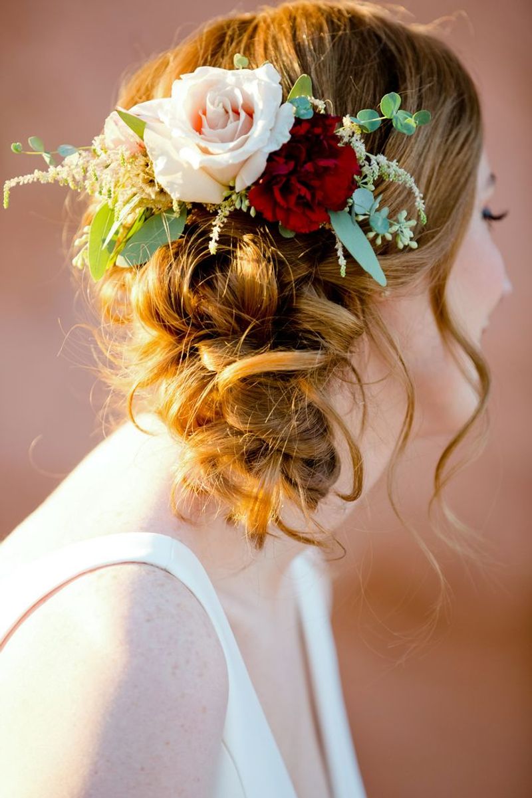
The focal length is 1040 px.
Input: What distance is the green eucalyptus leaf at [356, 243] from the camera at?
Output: 50.4 cm
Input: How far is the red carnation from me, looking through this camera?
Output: 49.0 cm
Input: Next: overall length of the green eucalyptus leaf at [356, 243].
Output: 4.4 cm
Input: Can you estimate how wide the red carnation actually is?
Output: 5.8 cm
